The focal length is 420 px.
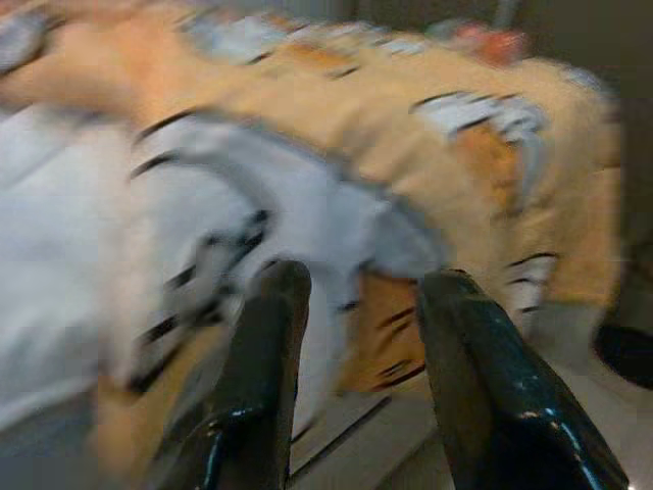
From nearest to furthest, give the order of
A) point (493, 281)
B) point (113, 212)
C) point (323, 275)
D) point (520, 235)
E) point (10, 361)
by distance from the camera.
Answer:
point (10, 361)
point (113, 212)
point (323, 275)
point (493, 281)
point (520, 235)

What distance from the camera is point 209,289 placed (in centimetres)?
23.8

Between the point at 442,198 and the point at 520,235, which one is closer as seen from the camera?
the point at 442,198

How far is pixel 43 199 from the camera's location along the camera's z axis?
0.227 metres

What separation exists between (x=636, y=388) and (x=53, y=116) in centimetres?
112.7

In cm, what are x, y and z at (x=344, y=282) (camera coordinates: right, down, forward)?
(1.0, 2.8, 30.4)

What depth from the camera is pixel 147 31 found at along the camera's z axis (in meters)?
0.295

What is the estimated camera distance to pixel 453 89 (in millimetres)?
467

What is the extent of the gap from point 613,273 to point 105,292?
81.1 centimetres

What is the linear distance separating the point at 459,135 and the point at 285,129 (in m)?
0.221

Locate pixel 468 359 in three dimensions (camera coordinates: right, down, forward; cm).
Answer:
(2.2, 1.9, 6.7)

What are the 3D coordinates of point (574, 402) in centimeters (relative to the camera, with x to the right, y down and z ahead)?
(3.6, 2.3, 6.1)

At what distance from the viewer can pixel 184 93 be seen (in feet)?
0.817

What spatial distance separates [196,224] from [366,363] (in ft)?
0.670

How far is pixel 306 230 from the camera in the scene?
275 mm

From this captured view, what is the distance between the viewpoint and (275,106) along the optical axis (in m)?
0.267

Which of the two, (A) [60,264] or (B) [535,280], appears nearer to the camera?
(A) [60,264]

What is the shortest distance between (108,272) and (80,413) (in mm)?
78

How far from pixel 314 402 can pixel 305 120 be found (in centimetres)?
19.5

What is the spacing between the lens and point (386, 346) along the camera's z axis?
0.367 meters

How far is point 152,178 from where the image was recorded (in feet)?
0.748

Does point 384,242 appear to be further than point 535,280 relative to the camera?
No

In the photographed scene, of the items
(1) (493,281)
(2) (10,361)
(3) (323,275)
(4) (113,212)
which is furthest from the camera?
(1) (493,281)
